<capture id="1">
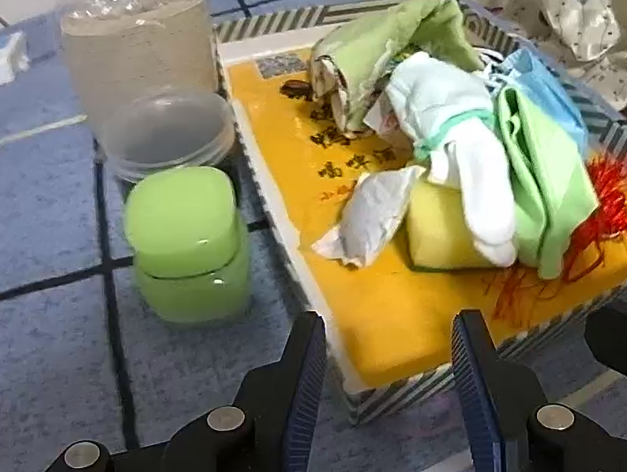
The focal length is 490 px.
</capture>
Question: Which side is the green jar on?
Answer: left

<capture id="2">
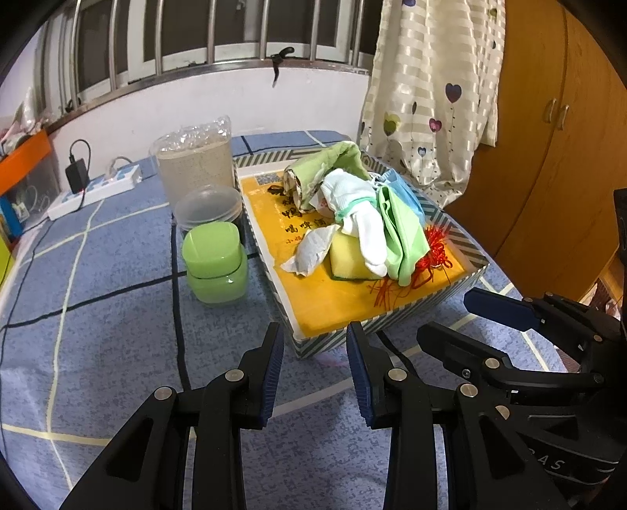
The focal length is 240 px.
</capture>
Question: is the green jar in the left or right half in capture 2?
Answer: left

